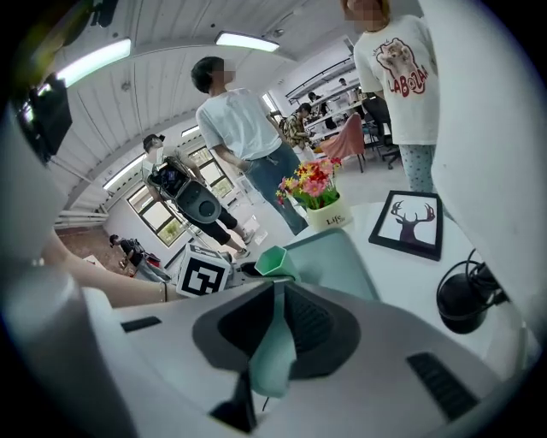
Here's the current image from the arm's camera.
(1) how far is it the point at <332, 109> to the point at <239, 197>
(Unit: metres)
Solution: 3.51 m
(2) Distance between the point at <257, 298> and the point at <336, 132> please
(Unit: metres)
Solution: 3.52 m
(3) Distance between the point at <177, 245> and the point at <211, 121> please
(Unit: metres)
Solution: 4.49 m
(4) Does the point at <332, 109> or the point at <211, 121> sit farther from the camera?
Solution: the point at <332, 109>
(5) Which of the point at <195, 133> or the point at <257, 298> is the shorter distance from the camera?
Solution: the point at <257, 298>
(6) Which has the larger depth value, the point at <336, 132> or the point at <177, 245>?
Solution: the point at <177, 245>
(7) Work out how far the point at <239, 197> is from the camera's viewpoint. (Unit: metres)
Solution: 4.04 m
